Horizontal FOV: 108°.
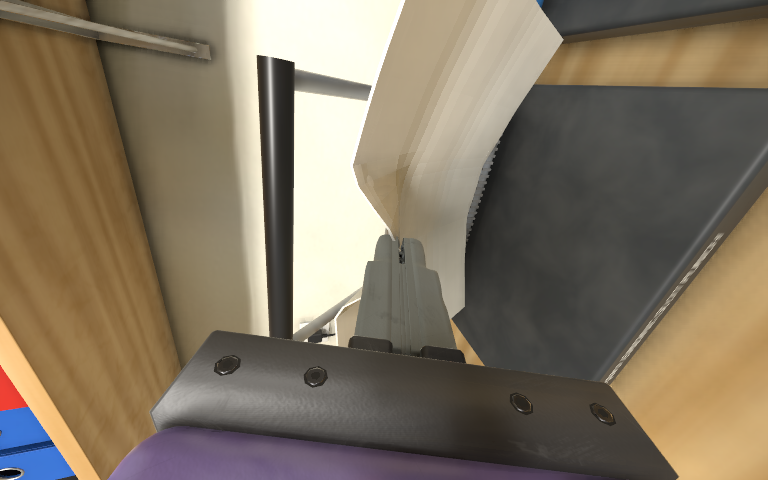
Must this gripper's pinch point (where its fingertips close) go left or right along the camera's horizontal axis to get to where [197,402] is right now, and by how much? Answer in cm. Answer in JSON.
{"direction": "left", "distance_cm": 4.0}

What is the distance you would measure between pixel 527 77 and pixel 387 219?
19.4 cm

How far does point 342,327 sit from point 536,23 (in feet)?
0.789

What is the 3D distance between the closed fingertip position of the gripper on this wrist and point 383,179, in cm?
4.5

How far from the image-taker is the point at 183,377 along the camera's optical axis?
53mm

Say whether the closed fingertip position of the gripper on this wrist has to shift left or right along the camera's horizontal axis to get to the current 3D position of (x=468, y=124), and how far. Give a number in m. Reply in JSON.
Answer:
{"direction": "right", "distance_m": 0.059}

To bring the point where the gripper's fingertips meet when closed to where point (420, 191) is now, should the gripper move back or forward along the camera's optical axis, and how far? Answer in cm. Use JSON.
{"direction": "forward", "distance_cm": 6.9}

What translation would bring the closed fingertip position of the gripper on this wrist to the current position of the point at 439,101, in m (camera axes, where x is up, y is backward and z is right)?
(0.093, -0.014, 0.027)

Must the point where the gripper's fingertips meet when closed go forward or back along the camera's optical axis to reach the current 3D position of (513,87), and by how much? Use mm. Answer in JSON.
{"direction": "forward", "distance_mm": 76}

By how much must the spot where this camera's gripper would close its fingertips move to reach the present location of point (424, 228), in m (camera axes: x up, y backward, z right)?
(0.021, -0.103, 0.030)

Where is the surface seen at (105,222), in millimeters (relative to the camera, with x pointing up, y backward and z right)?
(27, -428, -427)

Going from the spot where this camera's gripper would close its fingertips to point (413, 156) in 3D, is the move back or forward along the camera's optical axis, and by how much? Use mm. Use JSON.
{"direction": "forward", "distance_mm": 32}

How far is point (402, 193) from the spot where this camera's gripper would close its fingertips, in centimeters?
6.6

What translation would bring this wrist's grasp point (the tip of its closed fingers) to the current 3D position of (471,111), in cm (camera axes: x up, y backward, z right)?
(10.6, -5.5, 5.9)

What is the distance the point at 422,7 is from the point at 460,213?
22.1cm

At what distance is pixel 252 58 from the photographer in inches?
18.81

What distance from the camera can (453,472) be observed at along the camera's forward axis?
0.148ft

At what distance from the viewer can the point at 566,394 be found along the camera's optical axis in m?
0.062

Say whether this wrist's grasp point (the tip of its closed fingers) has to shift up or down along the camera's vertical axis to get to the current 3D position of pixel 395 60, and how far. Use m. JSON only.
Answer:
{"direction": "up", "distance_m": 0.081}

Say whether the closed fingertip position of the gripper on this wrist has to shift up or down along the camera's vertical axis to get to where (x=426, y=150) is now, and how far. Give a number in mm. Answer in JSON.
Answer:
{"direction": "up", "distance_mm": 73}
